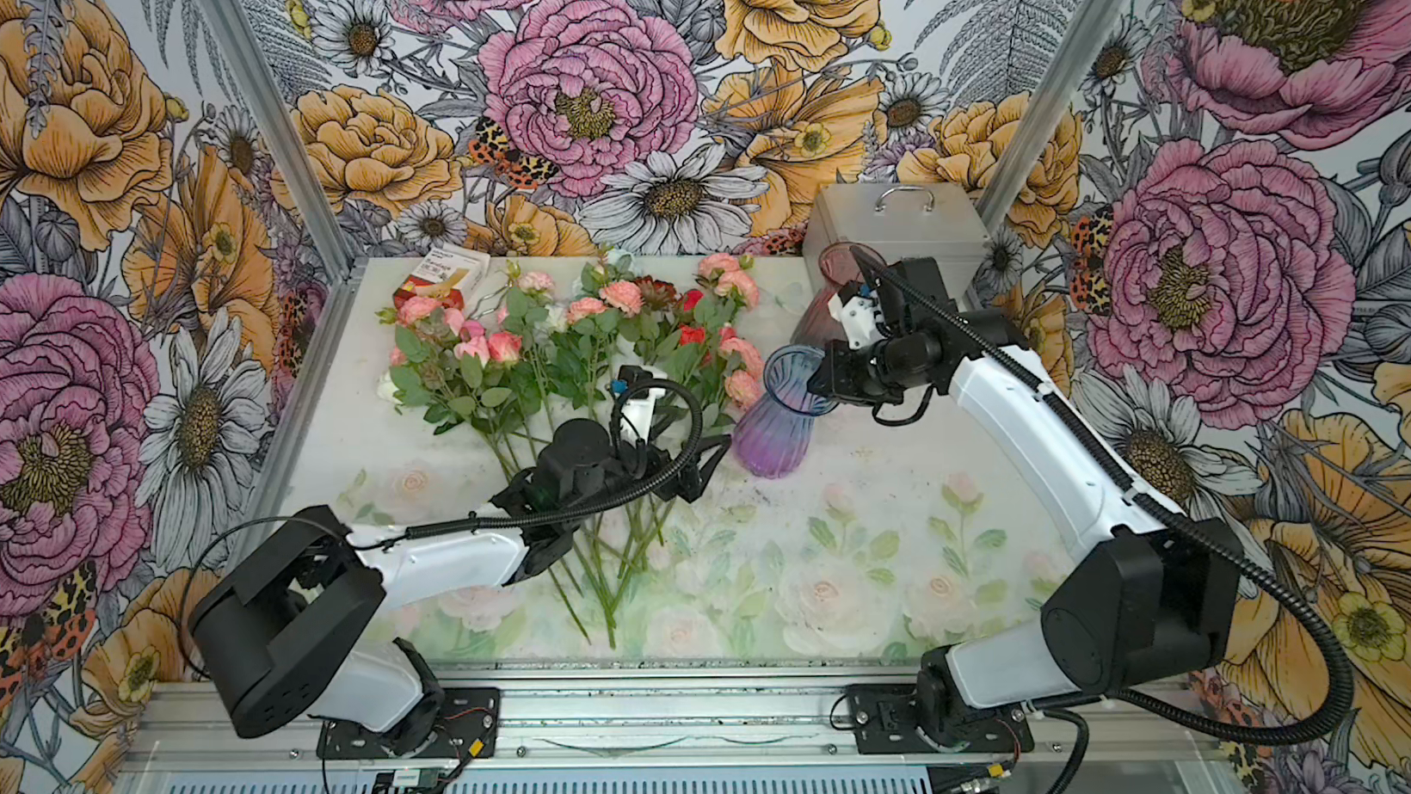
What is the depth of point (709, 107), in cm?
104.0
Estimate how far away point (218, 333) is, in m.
0.908
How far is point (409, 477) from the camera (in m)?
0.956
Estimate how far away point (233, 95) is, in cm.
94.3
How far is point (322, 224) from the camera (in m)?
1.182
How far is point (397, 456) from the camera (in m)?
0.973
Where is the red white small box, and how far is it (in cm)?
(449, 273), 116.7 cm
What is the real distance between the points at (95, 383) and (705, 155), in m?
0.879
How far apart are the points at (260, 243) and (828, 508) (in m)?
0.939
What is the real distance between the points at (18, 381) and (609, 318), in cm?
71.4
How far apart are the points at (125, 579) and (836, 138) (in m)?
1.136
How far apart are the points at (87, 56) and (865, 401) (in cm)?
91.8
